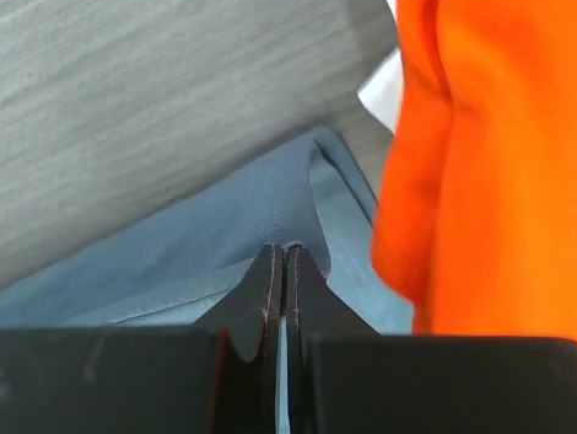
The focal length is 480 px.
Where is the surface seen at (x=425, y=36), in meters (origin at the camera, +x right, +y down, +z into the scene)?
(0.035, -0.046, 0.120)

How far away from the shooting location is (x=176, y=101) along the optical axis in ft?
0.73

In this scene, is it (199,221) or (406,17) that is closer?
(406,17)

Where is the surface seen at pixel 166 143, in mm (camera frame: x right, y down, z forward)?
(-59, -36, 232)

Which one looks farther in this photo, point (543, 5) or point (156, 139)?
point (156, 139)

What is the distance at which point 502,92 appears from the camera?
0.11 metres

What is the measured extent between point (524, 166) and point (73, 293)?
9.26 inches

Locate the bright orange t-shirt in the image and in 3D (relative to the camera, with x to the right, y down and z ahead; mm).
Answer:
(515, 150), at (53, -15, 110)

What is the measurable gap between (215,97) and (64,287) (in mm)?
137

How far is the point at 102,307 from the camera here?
0.811 ft

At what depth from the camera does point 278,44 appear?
204mm

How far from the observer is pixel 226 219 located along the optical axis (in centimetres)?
22.3

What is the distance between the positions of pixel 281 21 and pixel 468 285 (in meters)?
0.14

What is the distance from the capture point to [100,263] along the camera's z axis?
0.843ft

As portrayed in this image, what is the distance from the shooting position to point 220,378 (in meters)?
0.04

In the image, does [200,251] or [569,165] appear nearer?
[569,165]

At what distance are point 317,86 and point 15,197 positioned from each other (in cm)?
17.7

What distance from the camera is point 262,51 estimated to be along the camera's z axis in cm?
20.6
